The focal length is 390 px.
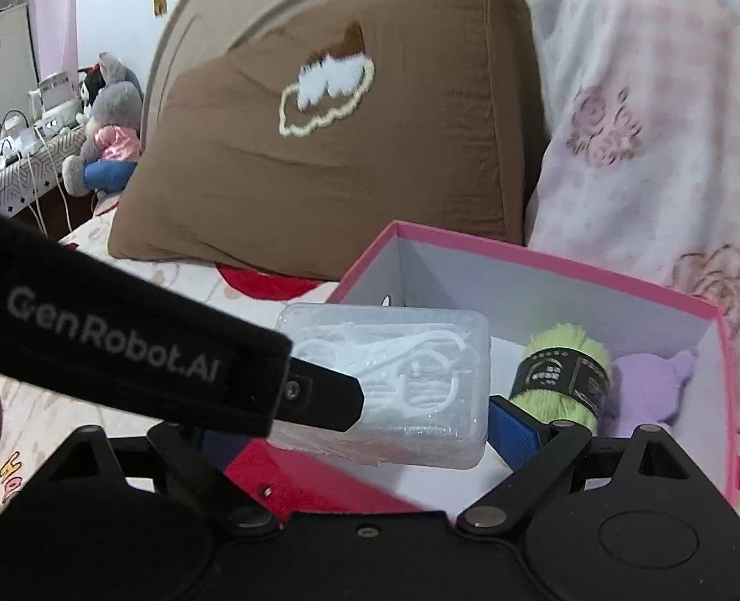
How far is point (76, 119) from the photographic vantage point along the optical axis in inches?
40.13

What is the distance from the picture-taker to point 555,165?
32.4cm

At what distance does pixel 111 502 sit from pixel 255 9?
0.68 metres

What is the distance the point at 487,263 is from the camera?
306 mm

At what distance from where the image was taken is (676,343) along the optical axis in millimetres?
249

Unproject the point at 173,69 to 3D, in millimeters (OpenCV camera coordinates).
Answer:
(-427, -512, 692)

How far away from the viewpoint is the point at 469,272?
0.32m

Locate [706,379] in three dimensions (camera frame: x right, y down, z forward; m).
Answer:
(0.247, 0.055, 0.211)

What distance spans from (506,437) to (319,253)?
346 mm

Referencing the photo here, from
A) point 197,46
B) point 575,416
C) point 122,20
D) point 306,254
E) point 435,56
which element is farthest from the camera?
point 122,20

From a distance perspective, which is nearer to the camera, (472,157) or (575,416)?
(575,416)

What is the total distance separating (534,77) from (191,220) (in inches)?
17.59

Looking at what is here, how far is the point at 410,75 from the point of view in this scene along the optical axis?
0.33 meters

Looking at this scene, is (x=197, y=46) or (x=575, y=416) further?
(x=197, y=46)

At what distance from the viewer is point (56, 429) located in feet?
1.07

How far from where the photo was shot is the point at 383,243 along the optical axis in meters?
0.32

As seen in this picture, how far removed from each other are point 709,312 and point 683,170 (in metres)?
0.11

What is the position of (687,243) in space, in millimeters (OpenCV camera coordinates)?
(255, -48, 243)

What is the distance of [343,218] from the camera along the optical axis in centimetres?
40.0

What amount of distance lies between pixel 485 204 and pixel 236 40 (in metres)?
0.53

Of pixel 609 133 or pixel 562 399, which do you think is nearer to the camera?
pixel 562 399

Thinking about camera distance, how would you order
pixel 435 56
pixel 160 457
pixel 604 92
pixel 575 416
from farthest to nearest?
1. pixel 435 56
2. pixel 604 92
3. pixel 575 416
4. pixel 160 457

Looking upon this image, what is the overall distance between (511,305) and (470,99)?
0.611 ft
